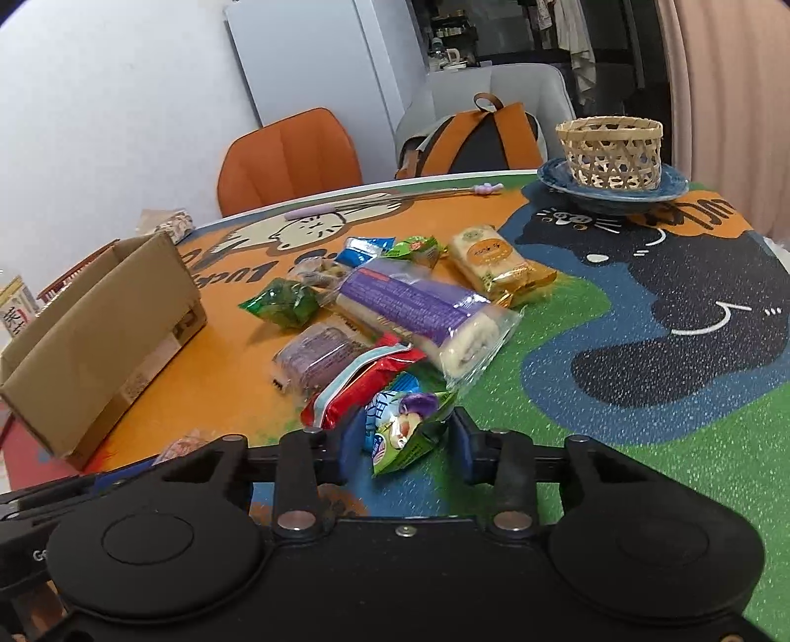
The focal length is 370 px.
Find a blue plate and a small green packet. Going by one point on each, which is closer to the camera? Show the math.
Blue plate: at (599, 201), depth: about 29.0 cm
Small green packet: at (289, 304), depth: about 25.3 cm
Comparison: 25.3 < 29.0
Closer to the camera: small green packet
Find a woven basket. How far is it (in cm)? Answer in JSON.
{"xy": [610, 152], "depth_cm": 26.4}
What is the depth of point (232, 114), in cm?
103.8
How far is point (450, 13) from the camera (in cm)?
219.4
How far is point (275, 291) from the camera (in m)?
0.258
